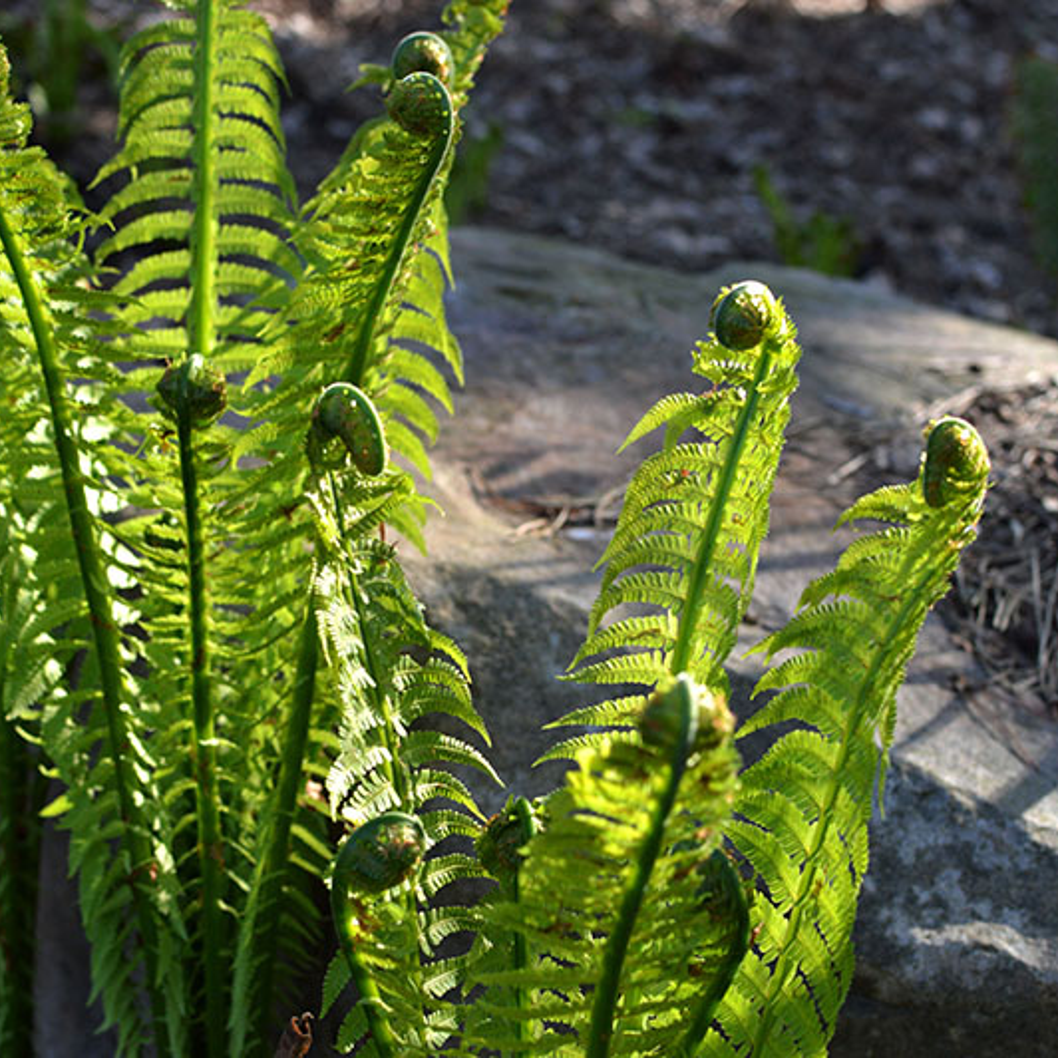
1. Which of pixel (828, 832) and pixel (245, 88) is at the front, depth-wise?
Pixel (828, 832).
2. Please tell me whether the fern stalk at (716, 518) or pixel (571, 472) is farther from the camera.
Pixel (571, 472).
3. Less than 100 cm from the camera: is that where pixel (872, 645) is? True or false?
True.
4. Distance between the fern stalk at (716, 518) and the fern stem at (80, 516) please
About 23.8 cm.
